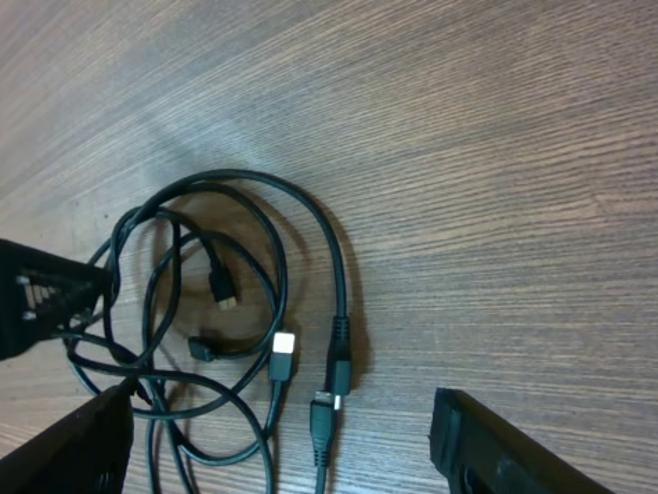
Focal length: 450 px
**Question:** Estimate the distance that separates the point at [491, 89] and the point at [149, 172]. Report lengths in centimetres. Round it.
**Answer:** 25

**Question:** What depth does the camera see the point at [593, 381] at (centimetres)? Round it.
**Answer:** 20

**Question:** From the camera's point of view, is the point at [177, 350] more than 14 cm away? (Y/N)
**Answer:** Y

**Question:** Quick check: how far is the point at [273, 115] from the point at [282, 292] (centimetres)? Round it.
**Answer:** 11

**Question:** Which is farther from the spot the photo was taken from, the point at [495, 190] or the point at [282, 292]?
**Answer:** point at [282, 292]

**Question:** Compute the depth of the point at [149, 172] in camera coordinates. Report lengths in centimetres. Round it.
**Answer:** 35

